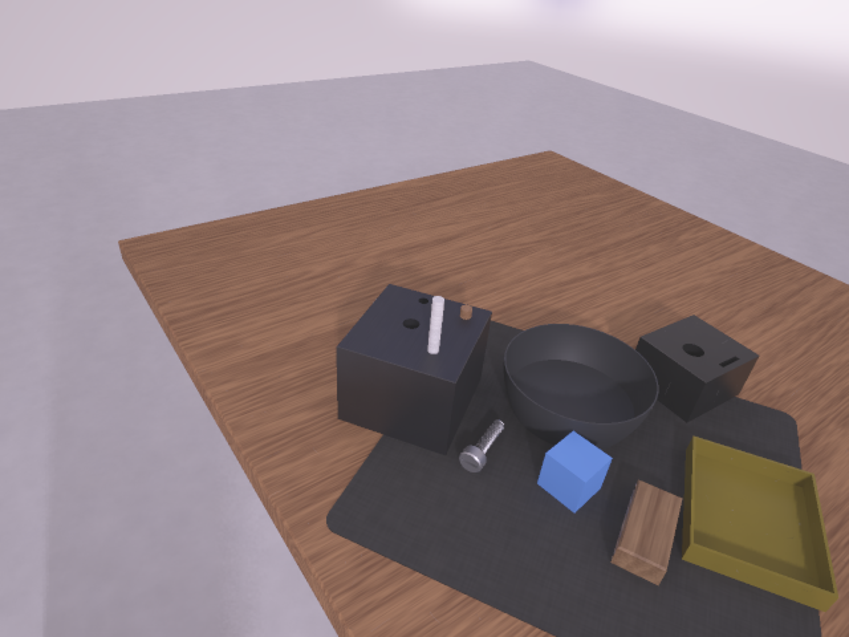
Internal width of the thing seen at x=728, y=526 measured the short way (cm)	8.3
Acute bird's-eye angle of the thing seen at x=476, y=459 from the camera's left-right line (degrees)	57
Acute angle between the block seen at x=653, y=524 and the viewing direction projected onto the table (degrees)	26
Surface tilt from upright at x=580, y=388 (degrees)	90
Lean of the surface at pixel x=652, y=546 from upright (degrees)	90
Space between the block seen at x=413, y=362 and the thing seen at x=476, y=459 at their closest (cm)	1.2
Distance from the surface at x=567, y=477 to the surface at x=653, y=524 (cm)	6.3
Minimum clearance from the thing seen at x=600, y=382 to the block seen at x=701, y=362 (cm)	1.4
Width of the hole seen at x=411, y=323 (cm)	1.3
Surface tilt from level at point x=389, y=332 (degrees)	0
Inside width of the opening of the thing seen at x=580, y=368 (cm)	12.4
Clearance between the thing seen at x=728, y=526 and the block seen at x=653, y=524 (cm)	0.6
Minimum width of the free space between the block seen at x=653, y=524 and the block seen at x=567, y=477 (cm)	2.2
